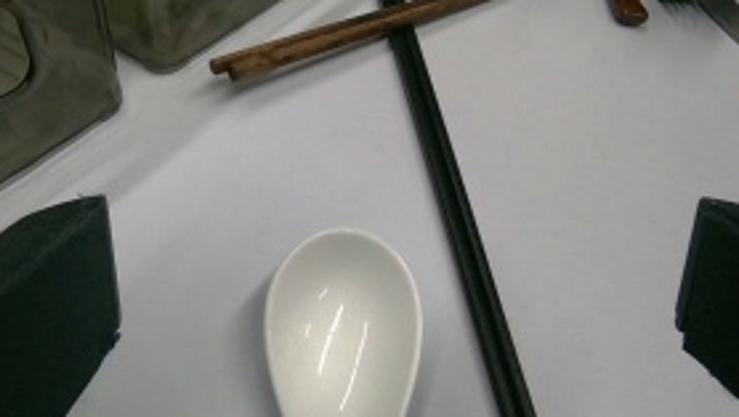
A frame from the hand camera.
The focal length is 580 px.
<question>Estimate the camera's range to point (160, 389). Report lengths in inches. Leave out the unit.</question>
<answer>6.0</answer>
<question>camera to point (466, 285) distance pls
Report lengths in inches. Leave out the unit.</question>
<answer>7.3</answer>
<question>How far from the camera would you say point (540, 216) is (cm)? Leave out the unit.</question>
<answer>21.2</answer>
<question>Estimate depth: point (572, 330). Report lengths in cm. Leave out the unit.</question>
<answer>18.3</answer>
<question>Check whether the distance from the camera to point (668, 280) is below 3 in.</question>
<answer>No</answer>
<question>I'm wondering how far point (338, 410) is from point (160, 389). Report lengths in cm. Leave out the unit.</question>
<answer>4.9</answer>
